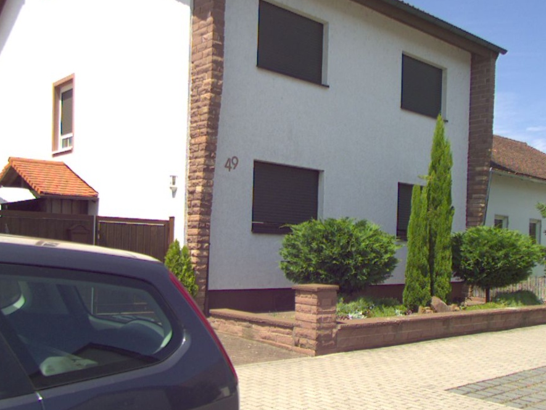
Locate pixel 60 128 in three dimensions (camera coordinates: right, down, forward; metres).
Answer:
(-5.17, -1.78, 14.65)

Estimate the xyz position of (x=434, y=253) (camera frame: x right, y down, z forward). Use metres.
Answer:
(3.24, 0.97, 12.74)

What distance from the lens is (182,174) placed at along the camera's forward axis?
10531mm

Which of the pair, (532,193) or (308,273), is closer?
(308,273)

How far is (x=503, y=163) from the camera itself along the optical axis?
18.0 metres

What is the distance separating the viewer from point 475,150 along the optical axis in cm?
1675

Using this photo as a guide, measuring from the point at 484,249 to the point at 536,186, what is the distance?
24.7 feet

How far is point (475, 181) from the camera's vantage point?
16700 mm

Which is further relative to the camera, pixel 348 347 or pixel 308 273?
pixel 308 273

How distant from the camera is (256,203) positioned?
11723 millimetres

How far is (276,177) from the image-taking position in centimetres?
1208

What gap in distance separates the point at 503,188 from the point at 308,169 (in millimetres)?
7936

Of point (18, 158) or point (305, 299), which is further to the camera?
point (18, 158)

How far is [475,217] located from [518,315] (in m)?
4.91

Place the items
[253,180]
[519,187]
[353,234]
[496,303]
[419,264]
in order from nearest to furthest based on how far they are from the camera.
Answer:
[353,234] → [253,180] → [419,264] → [496,303] → [519,187]

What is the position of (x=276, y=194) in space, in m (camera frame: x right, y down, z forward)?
(0.05, -0.19, 12.11)

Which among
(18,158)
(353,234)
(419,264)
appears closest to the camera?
(353,234)

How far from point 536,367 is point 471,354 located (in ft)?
2.95

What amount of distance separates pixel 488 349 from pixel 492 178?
9126mm

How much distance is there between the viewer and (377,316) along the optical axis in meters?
9.22

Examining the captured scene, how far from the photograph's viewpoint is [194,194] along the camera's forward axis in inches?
407

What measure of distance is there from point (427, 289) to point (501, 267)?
82.2 inches

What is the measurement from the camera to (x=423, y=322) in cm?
980
